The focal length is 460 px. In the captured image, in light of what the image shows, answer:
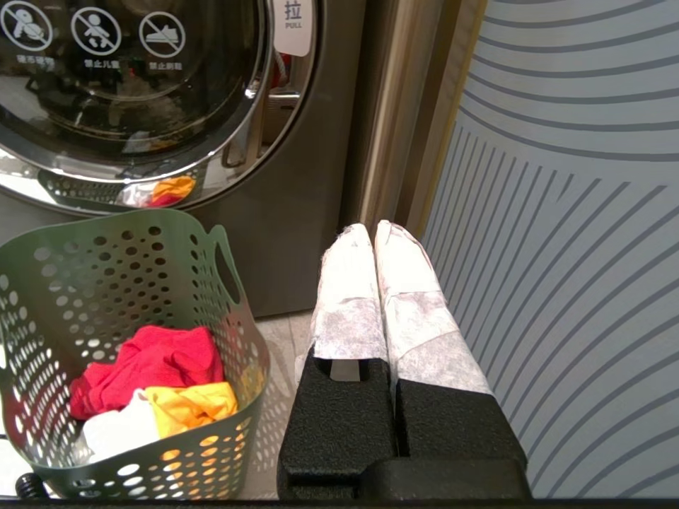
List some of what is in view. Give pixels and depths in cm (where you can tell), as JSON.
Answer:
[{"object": "striped panel", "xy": [623, 212]}, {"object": "clothes", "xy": [153, 378], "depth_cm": 65.9}, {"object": "laundry basket", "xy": [21, 296], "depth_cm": 62.1}]

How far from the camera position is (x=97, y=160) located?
2.095 feet

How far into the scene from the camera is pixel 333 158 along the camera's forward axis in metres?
0.746

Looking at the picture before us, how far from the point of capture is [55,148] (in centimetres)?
61.6

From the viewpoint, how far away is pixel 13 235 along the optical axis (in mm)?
679

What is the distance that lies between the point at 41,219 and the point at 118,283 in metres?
0.146

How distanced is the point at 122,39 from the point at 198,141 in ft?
0.524

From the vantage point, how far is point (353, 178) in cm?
79.3

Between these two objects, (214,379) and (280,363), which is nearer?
(214,379)

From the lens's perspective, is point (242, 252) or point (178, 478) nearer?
point (178, 478)

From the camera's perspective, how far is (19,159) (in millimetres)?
595

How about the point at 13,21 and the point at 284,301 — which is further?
the point at 284,301

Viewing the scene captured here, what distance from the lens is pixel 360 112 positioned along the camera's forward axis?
0.723 m

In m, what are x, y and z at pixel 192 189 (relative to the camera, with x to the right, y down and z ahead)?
(-0.225, -0.100, 0.688)

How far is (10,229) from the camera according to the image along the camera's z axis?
675 millimetres

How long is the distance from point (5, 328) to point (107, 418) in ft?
0.577

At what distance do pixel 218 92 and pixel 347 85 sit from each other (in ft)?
0.613

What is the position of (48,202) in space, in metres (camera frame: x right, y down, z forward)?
(-0.423, -0.076, 0.649)
